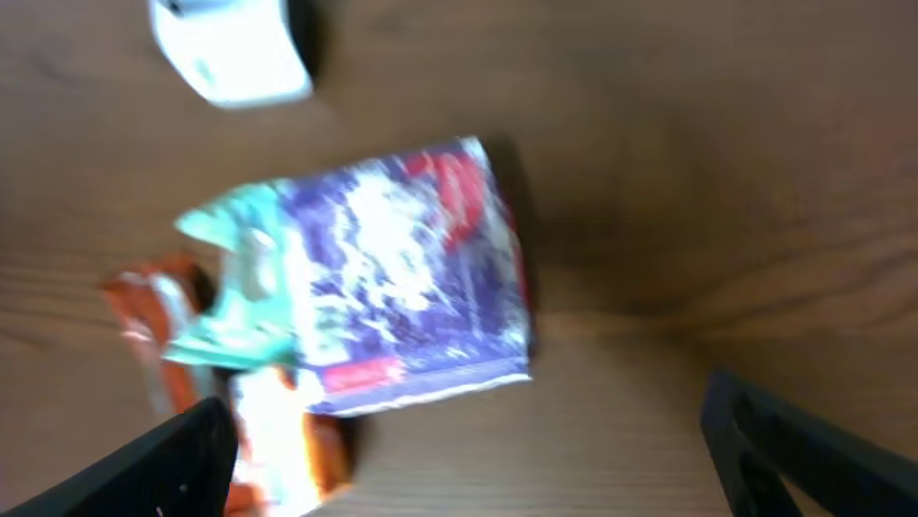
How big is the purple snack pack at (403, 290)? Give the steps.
Actual span ≈ 13.1 cm
Opposite edges: (379, 160), (425, 401)
Span in the image = √((425 - 379)² + (401 - 160)²) = 245 px
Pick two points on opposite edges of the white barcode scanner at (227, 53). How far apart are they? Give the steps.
Actual span ≈ 9.0 cm
Opposite edges: (164, 53), (299, 53)
Span in the image = 299 - 164 = 135 px
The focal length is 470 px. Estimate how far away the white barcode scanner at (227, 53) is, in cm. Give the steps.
Depth = focal length × actual span / span in the image = 470 × 9.0 / 135 = 31.3 cm
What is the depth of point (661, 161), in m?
0.290
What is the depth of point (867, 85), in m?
0.284
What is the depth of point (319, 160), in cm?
32.7
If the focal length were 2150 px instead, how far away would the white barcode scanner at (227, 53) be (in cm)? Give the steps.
Depth = focal length × actual span / span in the image = 2150 × 9.0 / 135 = 143.3 cm
